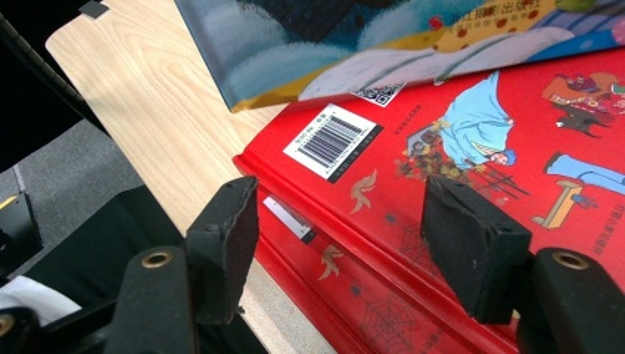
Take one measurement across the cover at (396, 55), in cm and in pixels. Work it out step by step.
Actual span ~ 14.9 cm
Edge pixels: (202, 55), (568, 55)
Span in pixels = 568 - 202 = 366 px
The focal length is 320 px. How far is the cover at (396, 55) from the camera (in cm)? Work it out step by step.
Depth = focal length * actual span / span in pixels = 320 * 14.9 / 366 = 13.0 cm
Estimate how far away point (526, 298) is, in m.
0.063
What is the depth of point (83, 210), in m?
1.035
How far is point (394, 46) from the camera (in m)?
0.131
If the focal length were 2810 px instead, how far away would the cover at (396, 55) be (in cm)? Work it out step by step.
Depth = focal length * actual span / span in pixels = 2810 * 14.9 / 366 = 114.4 cm
